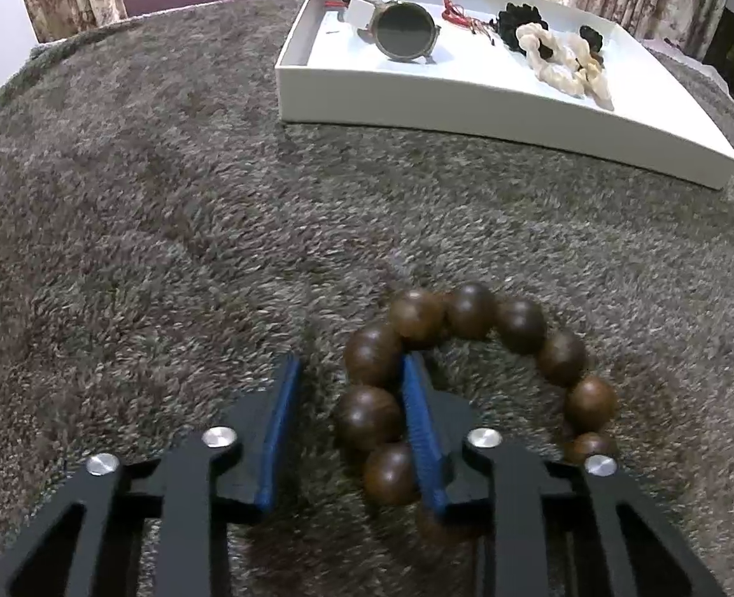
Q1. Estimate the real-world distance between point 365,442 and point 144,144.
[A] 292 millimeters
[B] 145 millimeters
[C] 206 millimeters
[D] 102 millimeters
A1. C

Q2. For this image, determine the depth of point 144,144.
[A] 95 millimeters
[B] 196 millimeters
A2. B

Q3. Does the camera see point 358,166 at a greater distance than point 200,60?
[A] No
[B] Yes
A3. A

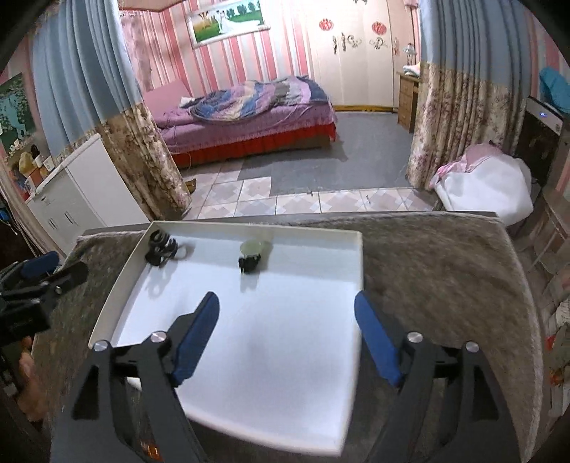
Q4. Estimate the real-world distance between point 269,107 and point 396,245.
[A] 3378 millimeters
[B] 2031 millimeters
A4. B

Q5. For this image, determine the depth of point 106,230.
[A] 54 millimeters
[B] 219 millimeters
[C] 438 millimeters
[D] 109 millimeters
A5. C

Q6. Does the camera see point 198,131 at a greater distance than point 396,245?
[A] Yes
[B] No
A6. A

